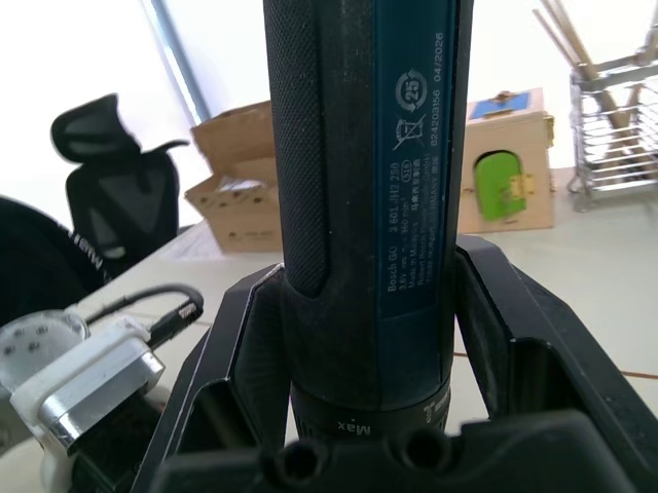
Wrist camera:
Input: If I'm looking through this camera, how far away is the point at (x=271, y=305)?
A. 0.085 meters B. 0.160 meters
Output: A.
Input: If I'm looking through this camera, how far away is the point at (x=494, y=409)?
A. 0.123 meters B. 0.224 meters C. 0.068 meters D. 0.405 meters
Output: C.
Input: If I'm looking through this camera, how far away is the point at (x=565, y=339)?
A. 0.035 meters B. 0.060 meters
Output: B.
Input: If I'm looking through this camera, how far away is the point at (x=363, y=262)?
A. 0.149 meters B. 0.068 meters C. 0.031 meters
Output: B.
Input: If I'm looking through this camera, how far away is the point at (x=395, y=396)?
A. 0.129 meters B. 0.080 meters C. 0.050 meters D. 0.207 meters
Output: B.
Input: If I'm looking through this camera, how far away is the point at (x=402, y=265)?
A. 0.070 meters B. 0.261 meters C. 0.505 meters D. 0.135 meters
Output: A.
